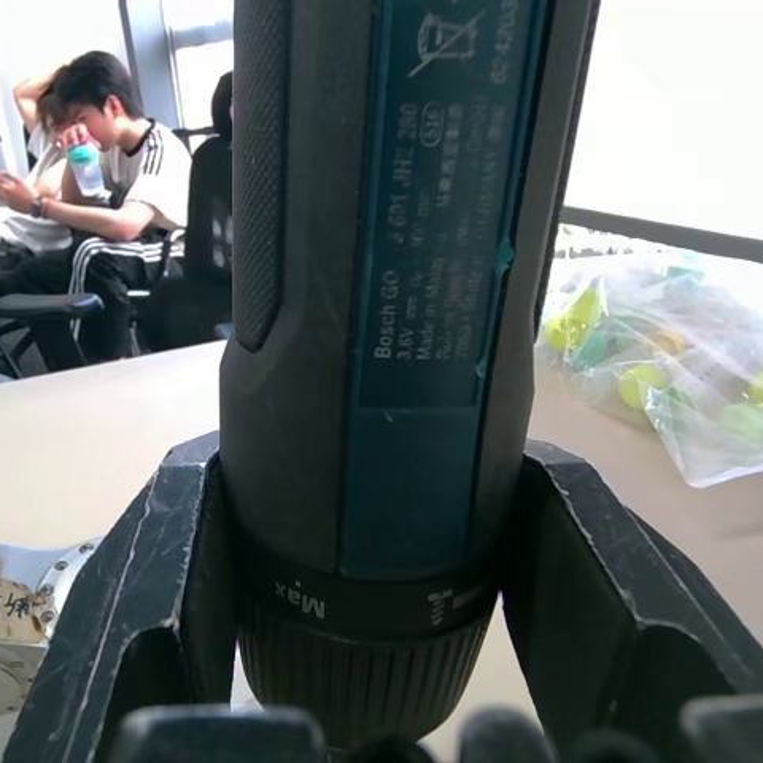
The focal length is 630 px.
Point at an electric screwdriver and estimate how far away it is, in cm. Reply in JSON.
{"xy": [406, 127], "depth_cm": 5.5}
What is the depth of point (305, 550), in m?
0.069
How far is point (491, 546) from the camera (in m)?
0.075
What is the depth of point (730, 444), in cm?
37.8
